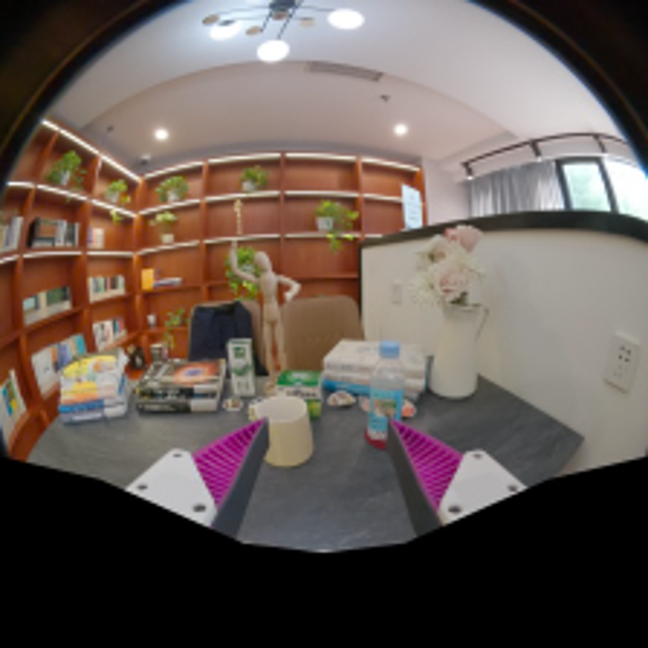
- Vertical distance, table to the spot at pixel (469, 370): 64 millimeters
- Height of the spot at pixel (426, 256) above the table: 306 millimeters
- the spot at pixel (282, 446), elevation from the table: 41 millimeters
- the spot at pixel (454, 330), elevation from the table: 153 millimeters
